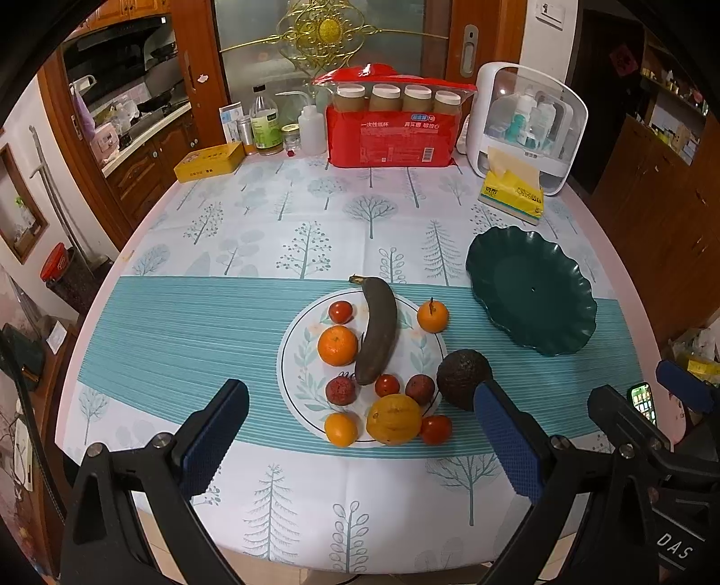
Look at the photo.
Question: Now determine: the empty dark green scalloped dish located at <531, 295> or the white storage box located at <528, 122>, which is farther from the camera?
Options: the empty dark green scalloped dish | the white storage box
Answer: the white storage box

Question: Which is further off, the yellow tin located at <209, 162> or the yellow fruit located at <393, 420>?
Options: the yellow tin | the yellow fruit
Answer: the yellow tin

Question: Depth to the yellow tissue pack located at <513, 194>, please.
Options: 306 mm | 439 mm
Answer: 439 mm

Question: Compute the depth of the white floral plate located at <300, 360> in camera coordinates.
Options: 315 mm | 156 mm
Answer: 315 mm

Question: How much is the distance from the yellow tin located at <209, 162> to the white storage box located at <528, 122>?
Options: 1206 mm | 757 mm | 1923 mm
Answer: 757 mm

